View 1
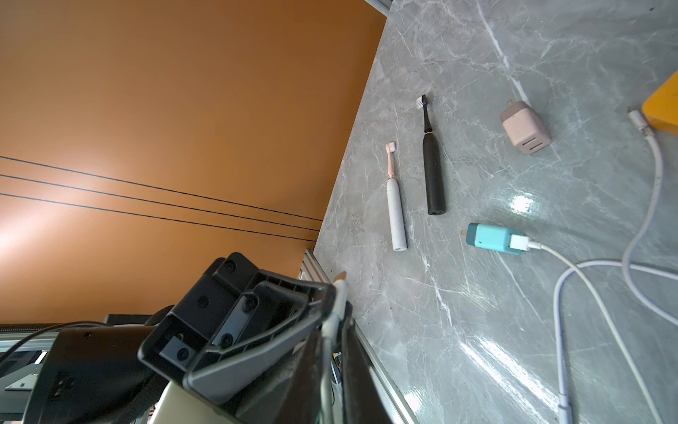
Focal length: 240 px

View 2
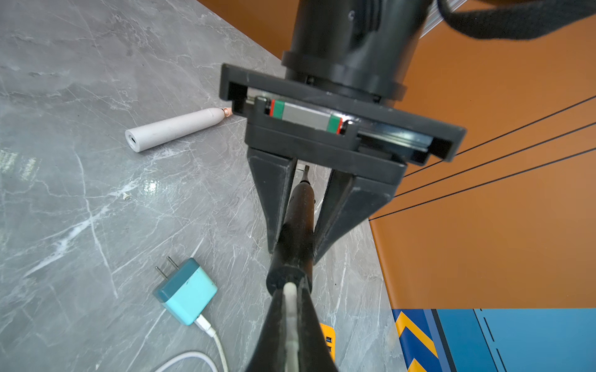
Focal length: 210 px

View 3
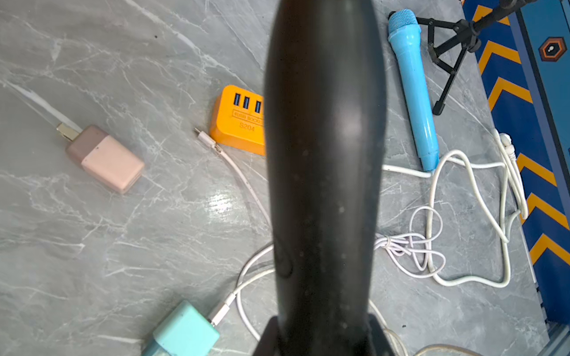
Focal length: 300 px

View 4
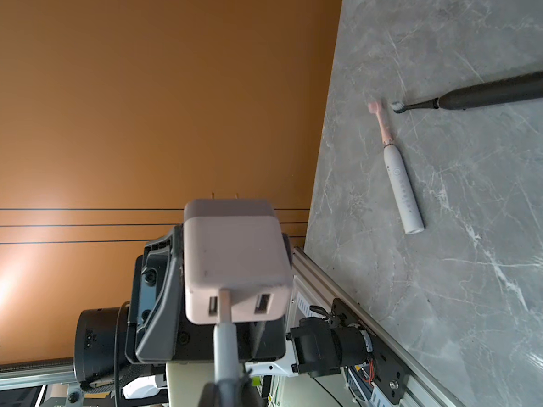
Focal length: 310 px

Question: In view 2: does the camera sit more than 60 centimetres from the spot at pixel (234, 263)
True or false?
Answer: false

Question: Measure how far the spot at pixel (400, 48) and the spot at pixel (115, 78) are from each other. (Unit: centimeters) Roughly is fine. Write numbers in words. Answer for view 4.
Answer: fifty-two centimetres

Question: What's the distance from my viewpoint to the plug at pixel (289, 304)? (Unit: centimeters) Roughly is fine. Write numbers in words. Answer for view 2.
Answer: eight centimetres

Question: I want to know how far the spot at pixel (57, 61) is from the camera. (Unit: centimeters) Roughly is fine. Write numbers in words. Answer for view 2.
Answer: twenty-three centimetres

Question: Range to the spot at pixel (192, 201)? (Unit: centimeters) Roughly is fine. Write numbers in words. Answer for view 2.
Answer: twenty-seven centimetres

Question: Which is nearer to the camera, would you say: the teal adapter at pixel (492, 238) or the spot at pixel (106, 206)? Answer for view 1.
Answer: the teal adapter at pixel (492, 238)

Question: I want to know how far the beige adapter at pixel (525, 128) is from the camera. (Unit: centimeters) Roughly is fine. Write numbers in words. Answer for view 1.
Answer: twenty-six centimetres

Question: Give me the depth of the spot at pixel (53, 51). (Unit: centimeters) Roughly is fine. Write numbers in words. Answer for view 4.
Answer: fifty-five centimetres

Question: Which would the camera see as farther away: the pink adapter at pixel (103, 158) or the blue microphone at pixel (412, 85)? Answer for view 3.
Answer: the blue microphone

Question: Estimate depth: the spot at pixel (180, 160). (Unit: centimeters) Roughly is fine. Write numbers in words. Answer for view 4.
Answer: sixty-nine centimetres

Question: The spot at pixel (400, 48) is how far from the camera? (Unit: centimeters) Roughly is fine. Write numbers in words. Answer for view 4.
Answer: fifty-four centimetres

